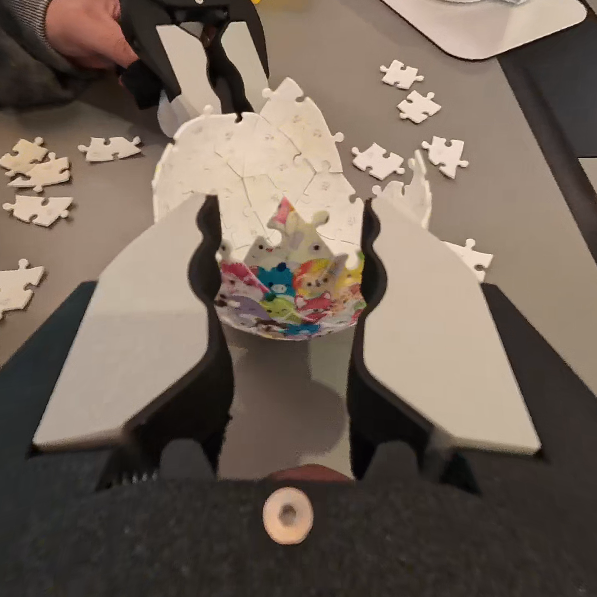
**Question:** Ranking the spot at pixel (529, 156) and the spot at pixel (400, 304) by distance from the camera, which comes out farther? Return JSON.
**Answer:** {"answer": "spot at pixel (529, 156)"}

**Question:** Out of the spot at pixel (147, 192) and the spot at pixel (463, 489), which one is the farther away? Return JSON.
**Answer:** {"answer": "spot at pixel (147, 192)"}

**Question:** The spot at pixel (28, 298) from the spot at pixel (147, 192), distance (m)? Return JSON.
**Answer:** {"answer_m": 0.099}

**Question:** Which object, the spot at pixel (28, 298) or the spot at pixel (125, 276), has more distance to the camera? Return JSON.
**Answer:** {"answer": "spot at pixel (28, 298)"}

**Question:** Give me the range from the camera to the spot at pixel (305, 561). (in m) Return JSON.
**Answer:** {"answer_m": 0.051}

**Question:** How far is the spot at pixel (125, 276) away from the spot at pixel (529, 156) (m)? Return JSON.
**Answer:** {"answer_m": 0.310}

